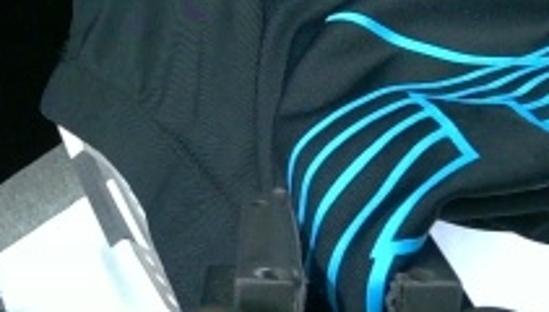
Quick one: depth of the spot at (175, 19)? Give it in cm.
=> 14.9
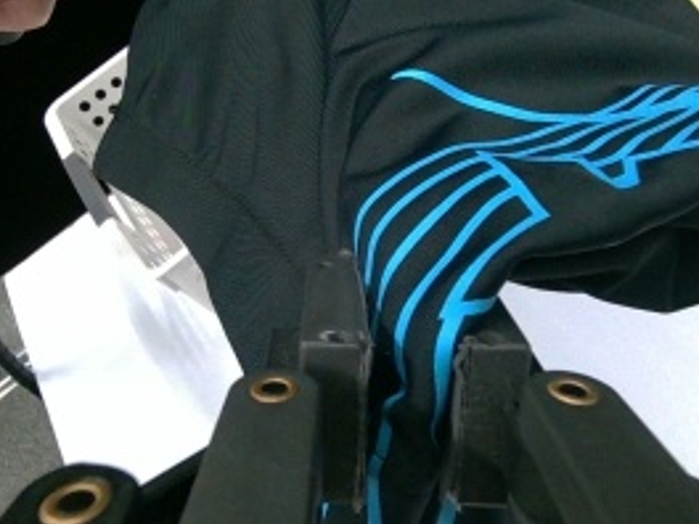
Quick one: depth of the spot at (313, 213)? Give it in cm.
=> 11.2
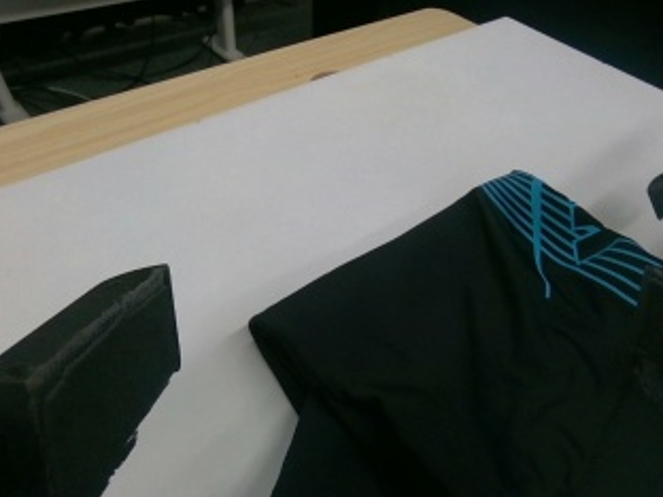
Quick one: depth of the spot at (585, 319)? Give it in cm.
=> 21.9
